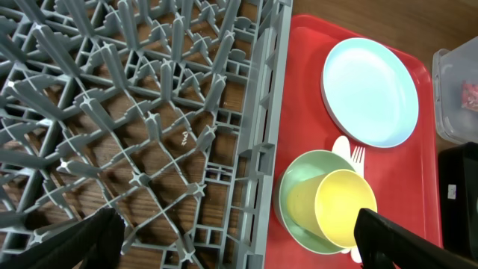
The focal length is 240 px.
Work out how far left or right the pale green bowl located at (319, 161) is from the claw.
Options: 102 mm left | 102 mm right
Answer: 102 mm right
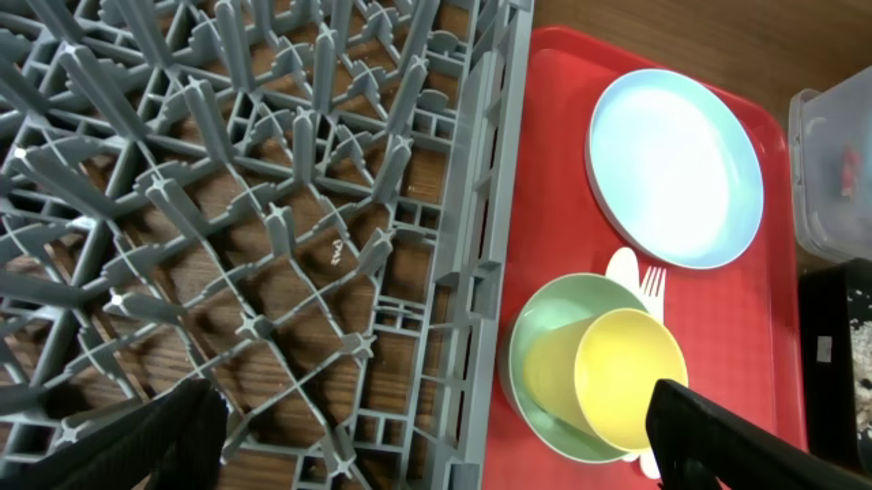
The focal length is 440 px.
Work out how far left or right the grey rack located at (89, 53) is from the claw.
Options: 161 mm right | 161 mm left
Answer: 161 mm left
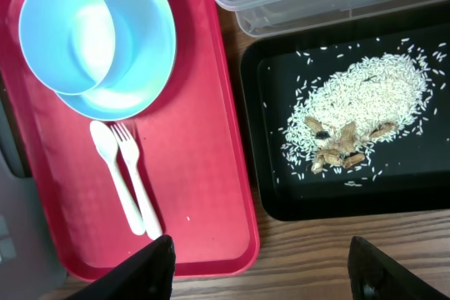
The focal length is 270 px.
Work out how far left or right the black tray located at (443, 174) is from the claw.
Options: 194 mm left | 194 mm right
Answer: 194 mm right
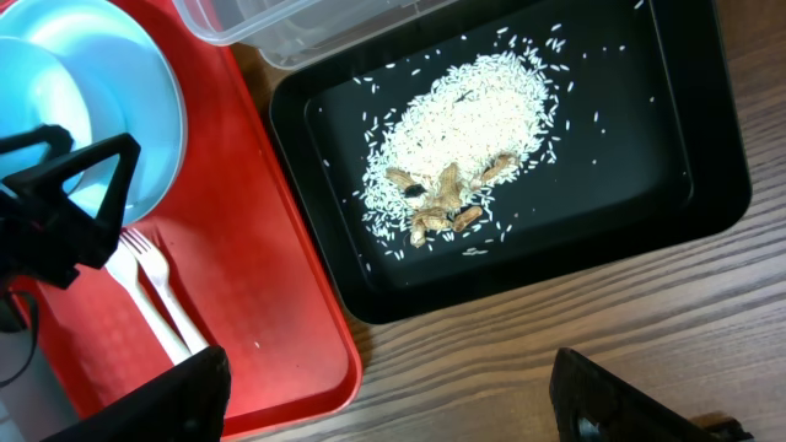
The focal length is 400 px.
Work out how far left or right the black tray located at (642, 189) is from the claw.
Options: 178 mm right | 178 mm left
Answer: 178 mm right
